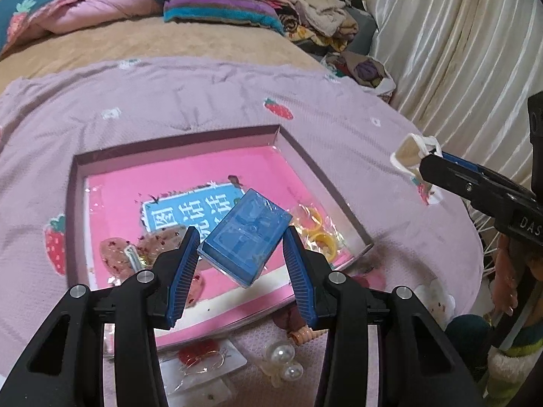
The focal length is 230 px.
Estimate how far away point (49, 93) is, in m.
0.336
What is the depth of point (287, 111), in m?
0.445
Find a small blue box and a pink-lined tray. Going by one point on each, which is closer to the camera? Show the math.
Small blue box: pixel (241, 244), depth ≈ 10.5 cm
Pink-lined tray: pixel (115, 189), depth ≈ 25.6 cm
Compare the depths: 10.5 < 25.6
Closer: small blue box
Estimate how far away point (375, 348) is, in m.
0.176
